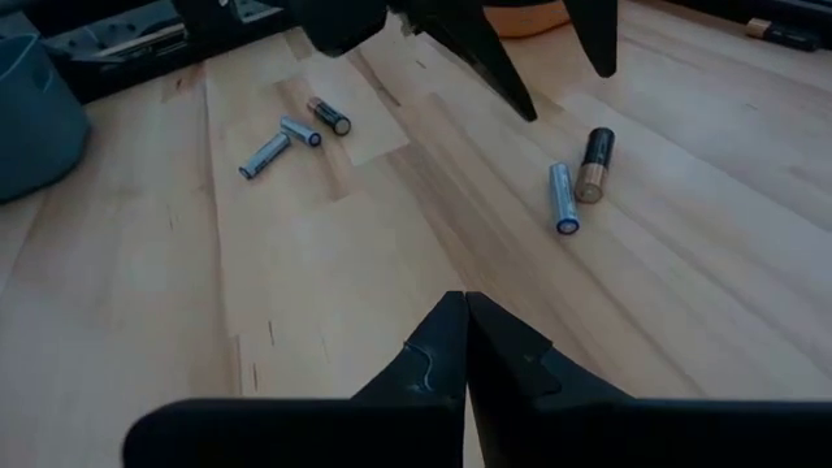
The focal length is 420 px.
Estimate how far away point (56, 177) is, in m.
0.34
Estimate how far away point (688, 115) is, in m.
0.24
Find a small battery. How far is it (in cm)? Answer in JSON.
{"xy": [278, 143], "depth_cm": 30.0}
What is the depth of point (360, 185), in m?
0.26
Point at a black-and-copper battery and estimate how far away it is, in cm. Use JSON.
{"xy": [593, 170], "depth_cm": 21.2}
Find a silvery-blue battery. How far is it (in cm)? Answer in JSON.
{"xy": [567, 222], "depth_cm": 19.8}
